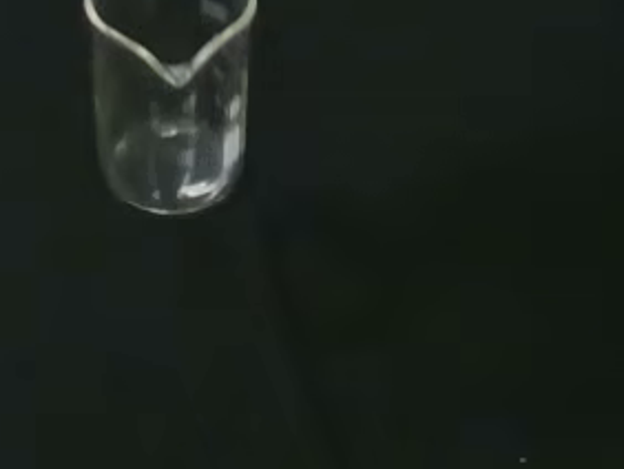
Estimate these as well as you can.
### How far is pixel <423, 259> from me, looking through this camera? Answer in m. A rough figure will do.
Around 0.58 m

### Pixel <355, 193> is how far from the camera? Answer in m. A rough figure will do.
Around 0.60 m

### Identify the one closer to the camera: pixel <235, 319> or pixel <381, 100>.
Pixel <235, 319>

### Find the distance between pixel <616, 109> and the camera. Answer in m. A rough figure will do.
Around 0.65 m

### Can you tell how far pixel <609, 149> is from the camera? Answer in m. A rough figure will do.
Around 0.64 m

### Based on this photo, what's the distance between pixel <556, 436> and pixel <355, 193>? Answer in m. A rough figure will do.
Around 0.14 m

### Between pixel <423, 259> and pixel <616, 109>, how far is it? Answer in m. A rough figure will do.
Around 0.14 m

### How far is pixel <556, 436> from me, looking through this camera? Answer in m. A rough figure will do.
Around 0.53 m

